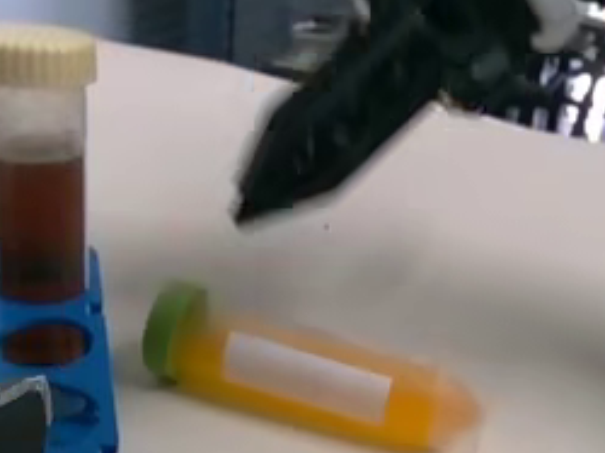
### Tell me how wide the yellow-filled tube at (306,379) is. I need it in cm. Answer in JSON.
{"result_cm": 3.1}

